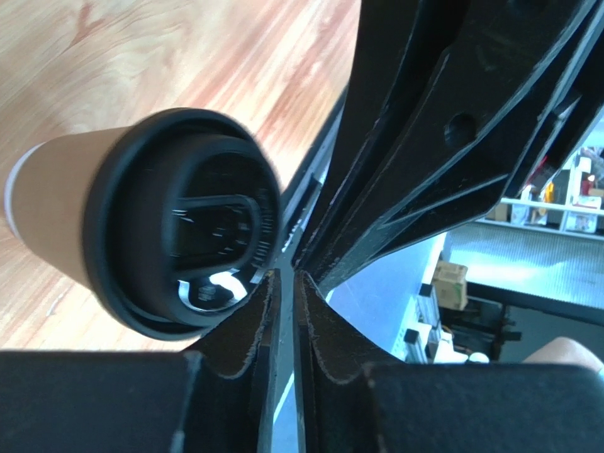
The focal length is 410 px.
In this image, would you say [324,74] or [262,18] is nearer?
[262,18]

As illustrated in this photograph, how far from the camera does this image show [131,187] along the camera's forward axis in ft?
0.419

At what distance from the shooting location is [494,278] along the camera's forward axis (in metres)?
4.158

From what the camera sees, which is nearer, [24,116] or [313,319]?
[313,319]

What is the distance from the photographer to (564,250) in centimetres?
399.7

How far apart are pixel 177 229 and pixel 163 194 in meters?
0.014

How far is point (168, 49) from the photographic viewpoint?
0.806ft

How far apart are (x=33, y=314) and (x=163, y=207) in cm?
12.9

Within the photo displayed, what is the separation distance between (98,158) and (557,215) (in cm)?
458.4

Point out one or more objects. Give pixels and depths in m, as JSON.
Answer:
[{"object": "coffee", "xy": [178, 222], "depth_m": 0.132}]

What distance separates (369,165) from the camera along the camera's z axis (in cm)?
13.2

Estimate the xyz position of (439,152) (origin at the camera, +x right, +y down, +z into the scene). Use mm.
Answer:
(38, -20, 114)

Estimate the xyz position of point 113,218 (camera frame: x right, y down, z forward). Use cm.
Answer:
(-6.0, -0.2, 12.8)

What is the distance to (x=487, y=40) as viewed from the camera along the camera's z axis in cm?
9.5

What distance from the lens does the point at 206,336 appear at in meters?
0.086

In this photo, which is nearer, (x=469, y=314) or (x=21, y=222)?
(x=21, y=222)

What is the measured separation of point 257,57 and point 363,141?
222 mm

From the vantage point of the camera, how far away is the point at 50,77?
0.622 ft
